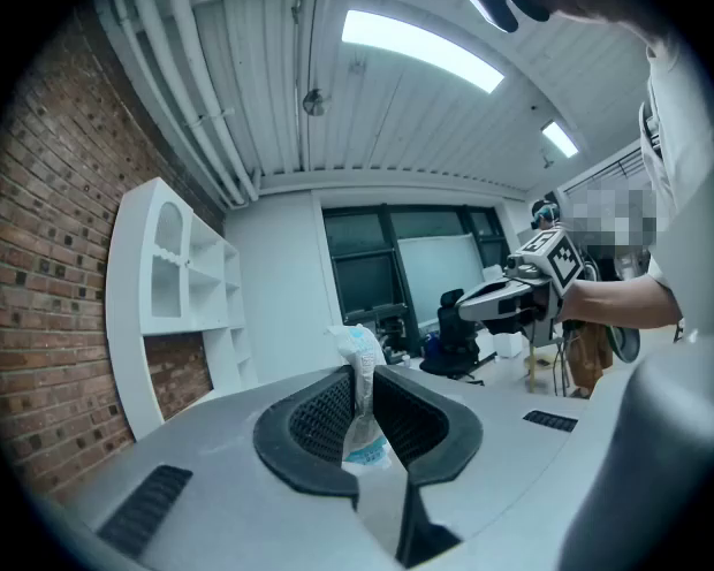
Tell me how far into the scene the point at <260, 142> sits, measured from the camera. Answer in feet.
It's 4.3 feet away.
what is distance of the point at <266, 168> to the camera
Answer in feet.
Around 5.5 feet.
Depth reading at the point at <454, 179> in feet?
Its depth is about 8.0 feet.
How far is the point at <346, 311> from where the picture was taken in feet?
The depth is 7.2 feet.
I need the actual distance from the point at <260, 142> to the point at <346, 225>, not the on-screen one. Answer in feet.
~4.8 feet
Camera-to-point at <346, 225> range in feet?
7.8 feet.
What's the depth to the point at <475, 172> in feet?
I'd say 7.8 feet.
How much distance lies between the point at <346, 311> and the point at <475, 172>, point to point in feet?
approx 10.5 feet
